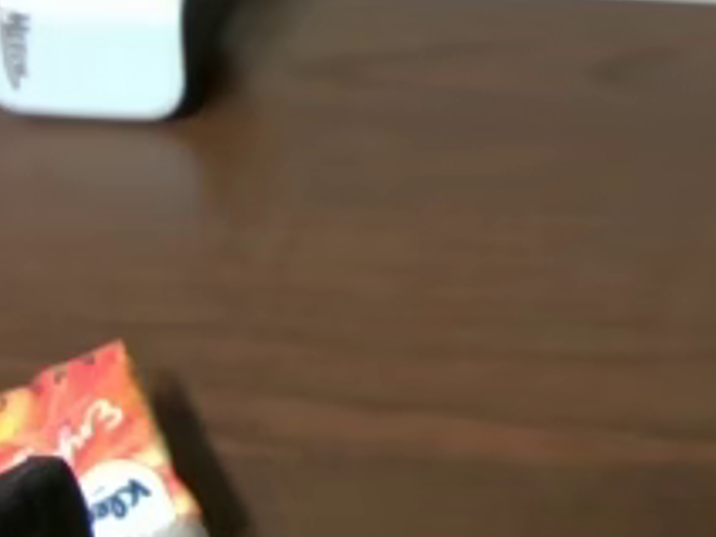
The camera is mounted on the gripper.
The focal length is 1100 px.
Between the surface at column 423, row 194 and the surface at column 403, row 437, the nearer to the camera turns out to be the surface at column 403, row 437.
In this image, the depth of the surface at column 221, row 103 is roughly 508 mm.
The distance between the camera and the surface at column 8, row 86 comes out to 499 mm.
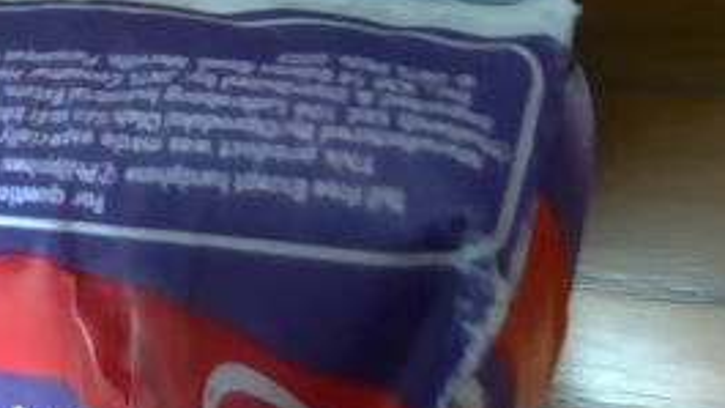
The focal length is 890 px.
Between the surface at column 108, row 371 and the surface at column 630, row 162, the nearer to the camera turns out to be the surface at column 108, row 371.
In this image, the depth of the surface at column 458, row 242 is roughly 66 mm.
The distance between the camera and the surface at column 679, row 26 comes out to 94 mm.
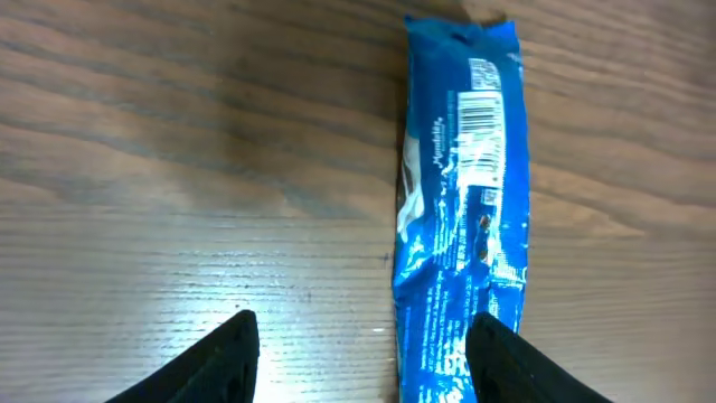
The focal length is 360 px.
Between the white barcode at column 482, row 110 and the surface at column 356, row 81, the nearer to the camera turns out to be the white barcode at column 482, row 110.
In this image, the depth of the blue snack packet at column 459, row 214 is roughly 138 mm.
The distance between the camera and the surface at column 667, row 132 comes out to 205 mm.
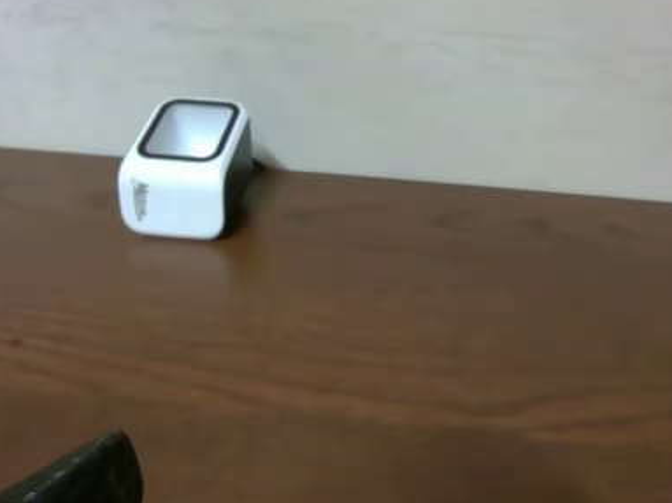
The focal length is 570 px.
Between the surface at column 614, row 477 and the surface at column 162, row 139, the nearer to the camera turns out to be the surface at column 614, row 477.
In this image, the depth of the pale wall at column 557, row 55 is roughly 505 mm.
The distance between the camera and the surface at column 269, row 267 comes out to 462 mm.
